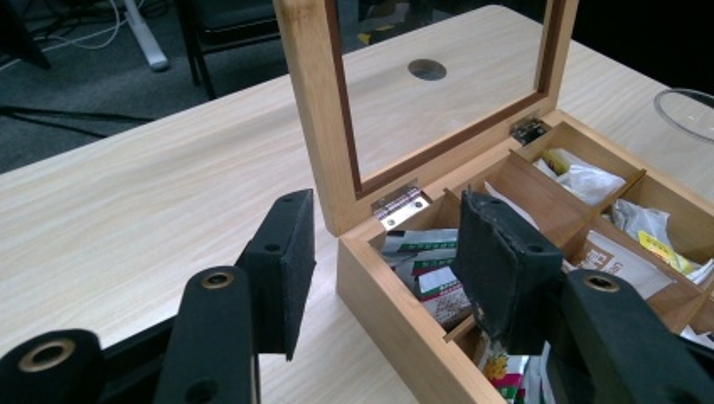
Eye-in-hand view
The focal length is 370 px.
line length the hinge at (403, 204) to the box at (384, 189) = 18 millimeters.
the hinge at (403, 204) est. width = 19 millimeters.
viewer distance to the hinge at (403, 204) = 233 millimeters.
